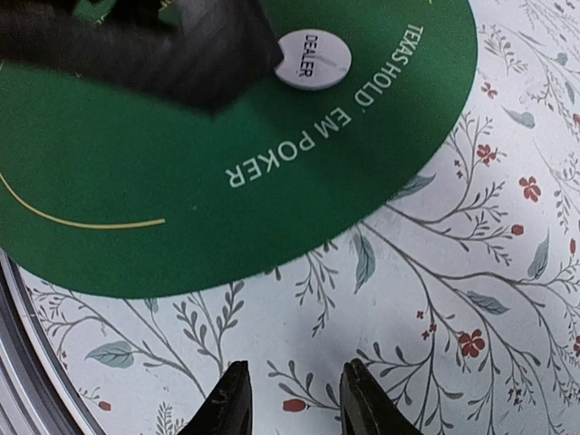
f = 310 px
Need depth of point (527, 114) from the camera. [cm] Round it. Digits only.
16
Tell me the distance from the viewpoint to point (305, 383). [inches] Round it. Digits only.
5
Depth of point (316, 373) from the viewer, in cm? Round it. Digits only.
13
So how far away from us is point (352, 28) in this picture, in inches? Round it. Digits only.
7
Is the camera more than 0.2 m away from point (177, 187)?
no
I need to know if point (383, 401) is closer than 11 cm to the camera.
yes
